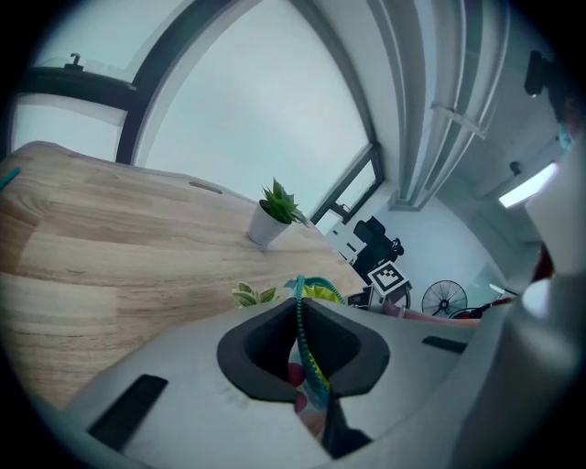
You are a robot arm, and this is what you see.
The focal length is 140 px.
Query: Please tell me the depth of the surface at [253, 130] as seen from the camera.
Result: 66.7 cm
Query: Quick one: depth of the surface at [396, 146]?
Result: 100.7 cm
Query: i need the depth for the surface at [316, 209]
Result: 158.7 cm
Query: Which is nearer to us in this shot, the surface at [299, 248] or the surface at [279, 141]?
Result: The surface at [299, 248]
Query: farther from camera: the surface at [324, 306] or the surface at [286, 155]?
Result: The surface at [286, 155]
Query: Distance of the surface at [286, 155] relative to the surface at [253, 130]?
Result: 30.0 cm
